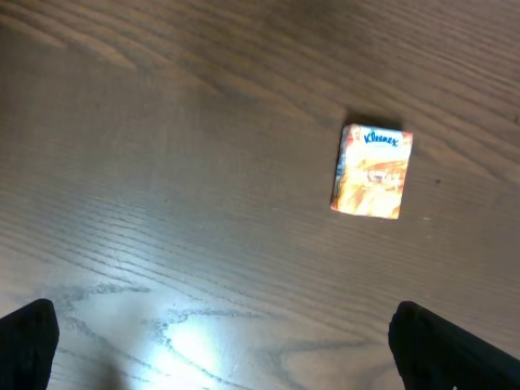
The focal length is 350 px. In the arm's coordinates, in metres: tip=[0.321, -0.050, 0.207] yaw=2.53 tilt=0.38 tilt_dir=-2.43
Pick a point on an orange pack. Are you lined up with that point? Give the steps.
Orange pack: pixel (376, 147)
Where the gripper would land: (195, 212)
Gap right in the picture: about 0.149 m
Gap up in the picture: about 0.058 m
Picture right, in the arm's axes = (cos(yaw), sin(yaw)) = (cos(2.53), sin(2.53)) = (-0.819, 0.574)
Picture up, in the arm's axes = (-sin(yaw), cos(yaw)) = (-0.574, -0.819)
Move = gap right * picture right + gap up * picture up = 0.149 * (-0.819, 0.574) + 0.058 * (-0.574, -0.819) = (-0.155, 0.038) m
Goal = tip + move = (0.321, -0.050) + (-0.155, 0.038) = (0.166, -0.012) m
Length of the move = sqrt((-0.155)^2 + 0.038^2) = 0.160 m
Lined up (within 0.02 m)? 0.160 >= 0.02, so no
